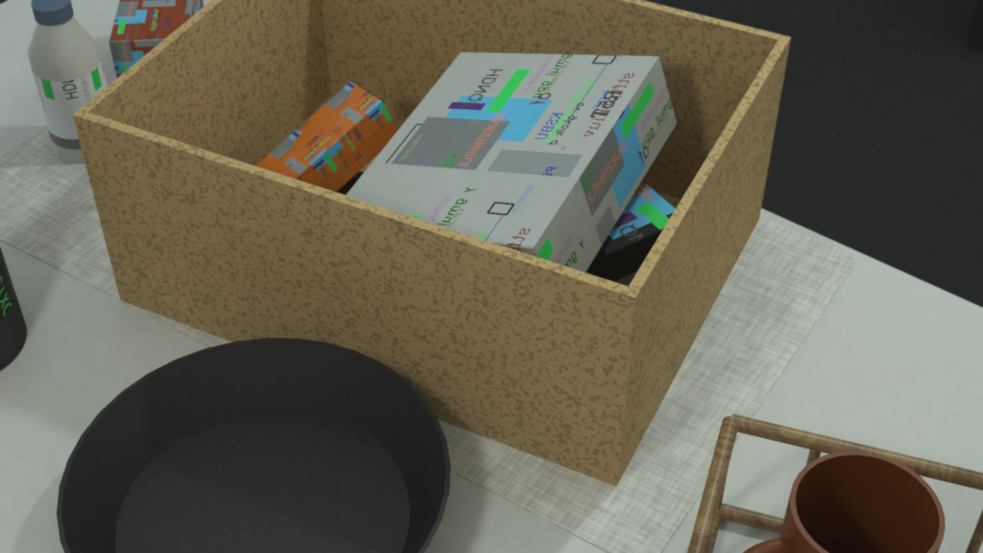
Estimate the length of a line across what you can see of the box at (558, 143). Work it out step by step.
Real span ≈ 17.8 cm
Edges: (422, 100), (646, 172)
Span in pixels = sqrt((646 - 422)^2 + (172 - 100)^2) = 235 px
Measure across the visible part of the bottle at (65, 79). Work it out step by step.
Real span ≈ 5.4 cm
Edges: (36, 87), (103, 70)
Span in pixels = sqrt((103 - 36)^2 + (87 - 70)^2) = 69 px
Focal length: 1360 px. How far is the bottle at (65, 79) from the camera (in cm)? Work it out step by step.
Depth = focal length * real span / span in pixels = 1360 * 5.4 / 69 = 106.4 cm
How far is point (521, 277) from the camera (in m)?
0.803
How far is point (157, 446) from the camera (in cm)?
90.3
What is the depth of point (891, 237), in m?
2.332
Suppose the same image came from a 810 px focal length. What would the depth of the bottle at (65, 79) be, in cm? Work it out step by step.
Depth = focal length * real span / span in pixels = 810 * 5.4 / 69 = 63.4 cm
